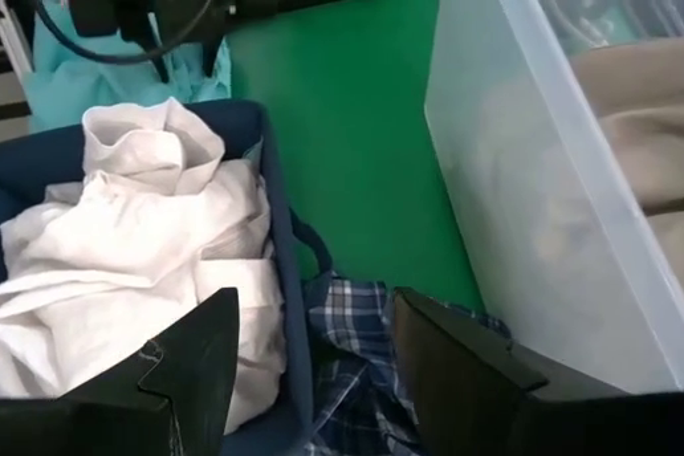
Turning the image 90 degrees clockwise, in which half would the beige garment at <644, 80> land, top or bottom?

bottom

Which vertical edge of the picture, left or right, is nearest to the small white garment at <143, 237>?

left

